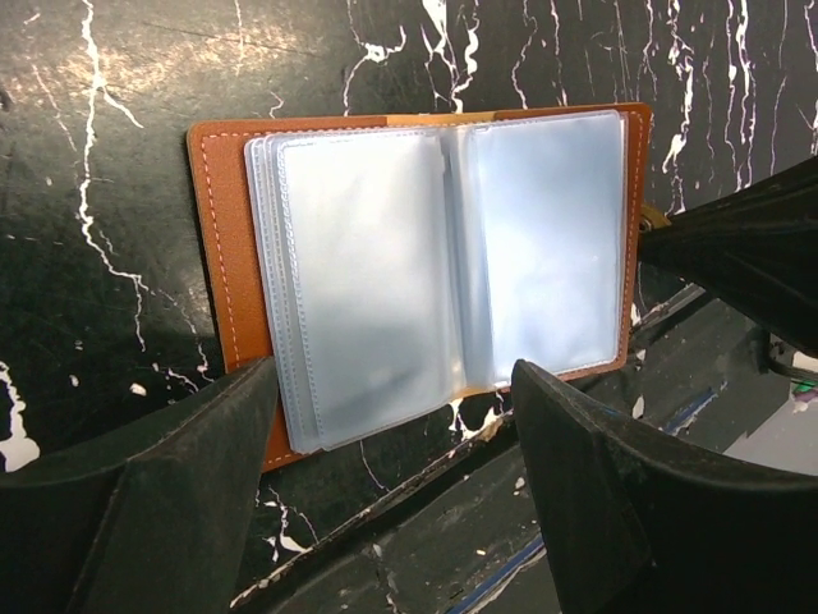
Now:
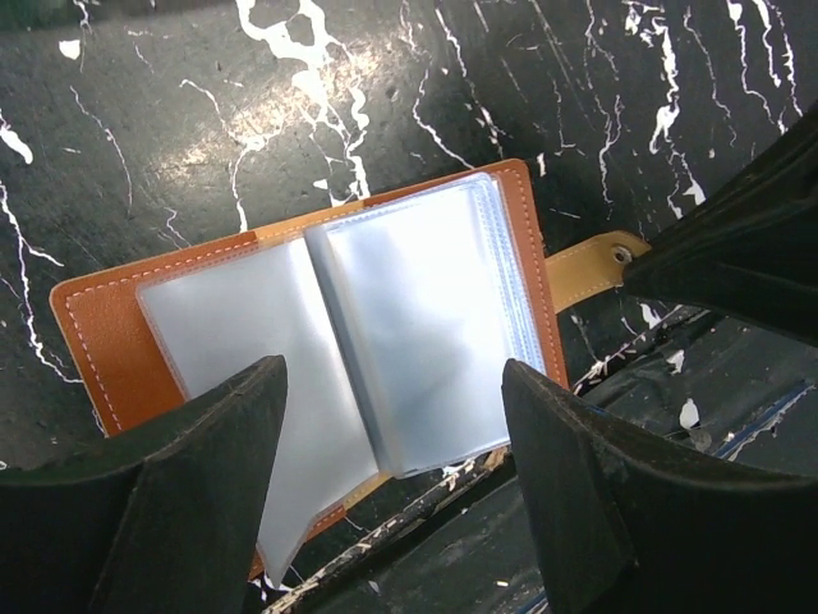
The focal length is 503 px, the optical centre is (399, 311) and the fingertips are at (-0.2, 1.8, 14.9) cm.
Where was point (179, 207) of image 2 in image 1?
[286, 98]
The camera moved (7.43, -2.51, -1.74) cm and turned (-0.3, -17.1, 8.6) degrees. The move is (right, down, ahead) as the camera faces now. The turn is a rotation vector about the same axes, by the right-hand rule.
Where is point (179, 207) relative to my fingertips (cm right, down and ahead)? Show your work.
Same point in image 1: (286, 98)
Lens distortion: small
Corrected for the turn = (286, 98) rotated by (0.3, 17.1, -8.6) degrees = (408, 109)
Shift in x = 408 - 179 = 229 px
Pixels from centre = 408 - 399 = 9 px
Depth = (focal length * move right - pixels from centre * move ahead) / shift = (503 * 7.43 - 9 * (-1.74)) / 229 = (3737.29 - (-15.66)) / 229 = 3752.95 / 229 = 16.4 cm
Right of the camera = (x - centre x) * depth / focal length = (179 - 399) * 16.4 / 503 = -7.2 cm
Down from the camera = (y - centre y) * depth / focal length = (207 - 311) * 16.4 / 503 = -3.4 cm
Offset = (right, down, depth) - fingertips = (-7.2, -3.4, 16.4) - (-0.2, 1.8, 14.9) = (-7.0, -5.2, 1.5) cm
Between the fingers? no
